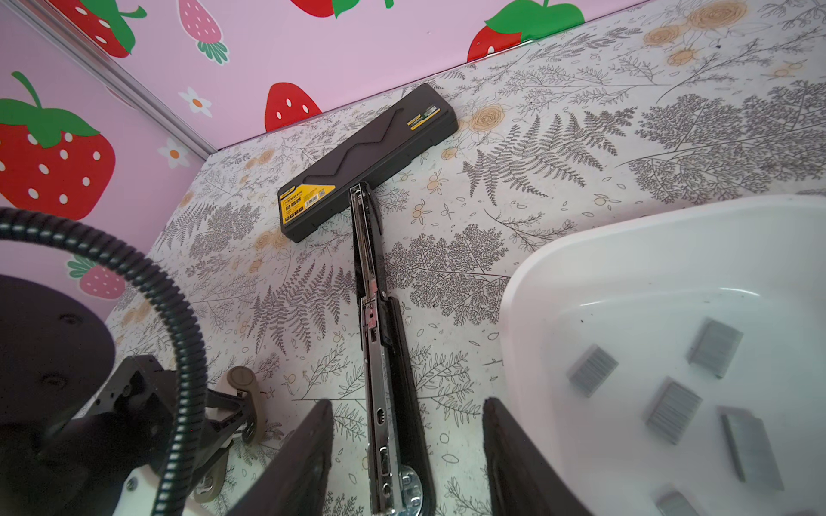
(1) From where the camera stands, is the black case located at (405, 130) or the white tray located at (624, 287) closer?
Solution: white tray
(2) What's your best estimate of how long the black case located at (405, 130) is, in centimetres? Digits only.
Solution: 24.3
(3) Find the distance between the yellow label located at (305, 194) and the camera. In centimetres, please. Digits only.
Solution: 37.2
